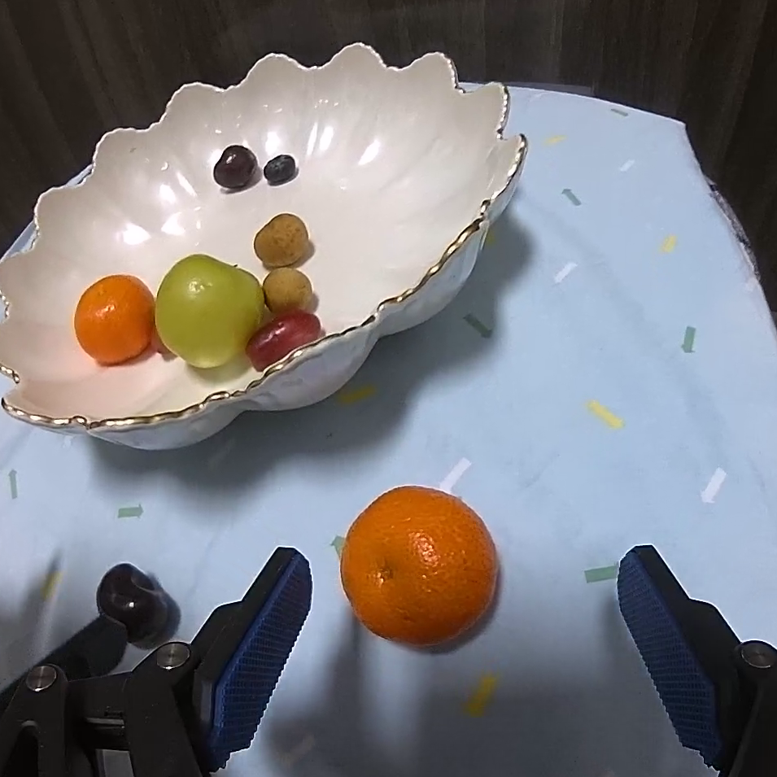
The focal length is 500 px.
Input: If the dark cherry seen at [237, 164] were moved to the other side of the orange seen at [417, 561], which way would it travel in the picture, left or right?
Output: Right
Input: Suppose each object is pasted where the other one was. Is the dark cherry seen at [237, 164] now to the right or left of the orange seen at [417, 561]?
Output: Right
Input: Sorting objects by depth in ascending order, with depth measured from the camera, which comes first, the dark cherry seen at [237, 164] or the green apple?
Output: The green apple
Input: Reading the picture as a north-up map, is the orange seen at [417, 561] further north than the dark cherry seen at [237, 164]?
Output: No
Input: Suppose a person claims the dark cherry seen at [237, 164] is closer to the lens than the orange seen at [417, 561]. Is that person right or wrong?
Output: Wrong
Input: If you pan a magnifier downward starting at the photo's top edge, which of the green apple or the orange seen at [417, 561] does it pass over first?
Output: The green apple
